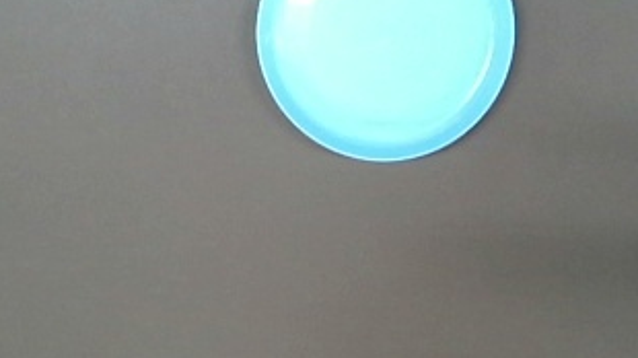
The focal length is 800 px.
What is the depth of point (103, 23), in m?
0.608
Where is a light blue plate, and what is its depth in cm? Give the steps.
Position in the image: (387, 3)
Edge pixels: (258, 31), (513, 31)
Size in the image = 513 − 258 = 255 px
Real size ≈ 18.4 cm
Depth = focal length × real size / size in the image = 800 × 18.4 / 255 = 57.7 cm
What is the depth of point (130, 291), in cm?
63.7
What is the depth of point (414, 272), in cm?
61.5
